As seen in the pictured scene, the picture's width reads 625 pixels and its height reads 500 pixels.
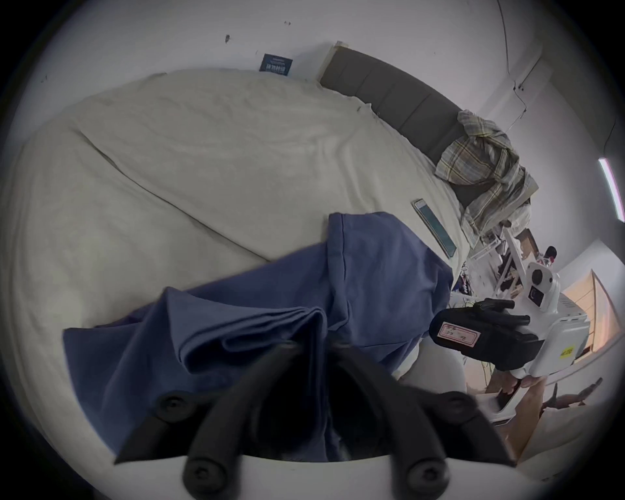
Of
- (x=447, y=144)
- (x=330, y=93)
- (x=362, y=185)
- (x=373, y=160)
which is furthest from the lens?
(x=330, y=93)

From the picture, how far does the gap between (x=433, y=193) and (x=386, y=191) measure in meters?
0.244

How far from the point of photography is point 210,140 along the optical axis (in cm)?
22.3

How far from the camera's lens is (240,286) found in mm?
140

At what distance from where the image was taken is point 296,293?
15.4 centimetres

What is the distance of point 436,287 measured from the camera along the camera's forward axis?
19.0cm

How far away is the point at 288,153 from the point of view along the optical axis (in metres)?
0.278

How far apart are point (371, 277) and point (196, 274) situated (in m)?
0.169

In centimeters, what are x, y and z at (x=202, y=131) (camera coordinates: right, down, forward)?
(-17.9, -19.4, 22.6)

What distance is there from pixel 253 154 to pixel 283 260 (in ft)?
0.584

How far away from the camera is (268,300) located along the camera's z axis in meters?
0.139

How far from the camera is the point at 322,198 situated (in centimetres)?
25.7

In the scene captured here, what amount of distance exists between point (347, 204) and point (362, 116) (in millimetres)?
539

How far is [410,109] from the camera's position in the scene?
20.88 inches

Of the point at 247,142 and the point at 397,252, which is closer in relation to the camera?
the point at 397,252

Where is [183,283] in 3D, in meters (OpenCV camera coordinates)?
(-0.111, 0.028, 0.133)

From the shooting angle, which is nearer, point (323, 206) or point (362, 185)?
point (323, 206)

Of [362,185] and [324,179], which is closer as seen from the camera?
[324,179]

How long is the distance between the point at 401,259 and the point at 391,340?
0.313 ft

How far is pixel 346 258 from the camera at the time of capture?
186 millimetres

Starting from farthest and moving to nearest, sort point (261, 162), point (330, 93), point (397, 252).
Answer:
point (330, 93) → point (261, 162) → point (397, 252)

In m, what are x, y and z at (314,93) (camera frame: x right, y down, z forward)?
(0.007, -0.606, 0.552)

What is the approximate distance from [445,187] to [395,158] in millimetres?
228
